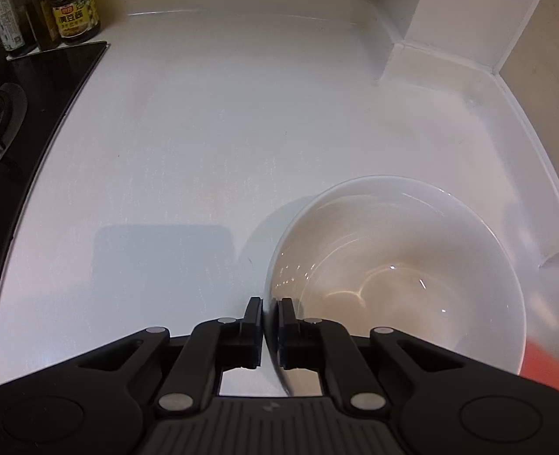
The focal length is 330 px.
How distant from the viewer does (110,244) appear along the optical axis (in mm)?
221

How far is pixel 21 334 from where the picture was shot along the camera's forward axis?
0.176 metres

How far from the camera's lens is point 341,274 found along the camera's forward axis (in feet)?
0.633

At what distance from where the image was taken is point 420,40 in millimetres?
308

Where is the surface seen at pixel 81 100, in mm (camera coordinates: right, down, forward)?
(-216, -139, 290)

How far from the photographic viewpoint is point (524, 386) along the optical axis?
0.173 feet

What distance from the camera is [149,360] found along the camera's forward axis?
75 millimetres

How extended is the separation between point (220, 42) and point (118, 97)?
146mm

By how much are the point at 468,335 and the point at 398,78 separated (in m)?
0.308

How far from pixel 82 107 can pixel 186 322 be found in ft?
0.838

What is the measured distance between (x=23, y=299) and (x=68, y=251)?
0.055m

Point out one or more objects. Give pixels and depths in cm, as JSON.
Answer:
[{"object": "glossy white ceramic bowl", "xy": [398, 277], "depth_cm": 20.0}, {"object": "smooth white countertop", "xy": [203, 128], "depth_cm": 28.3}]

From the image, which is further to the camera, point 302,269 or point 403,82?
point 403,82

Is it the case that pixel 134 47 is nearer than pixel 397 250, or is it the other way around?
pixel 397 250

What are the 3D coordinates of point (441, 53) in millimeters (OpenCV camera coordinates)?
(195, -209, 316)

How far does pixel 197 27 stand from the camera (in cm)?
37.0

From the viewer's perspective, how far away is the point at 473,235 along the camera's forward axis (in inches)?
6.69
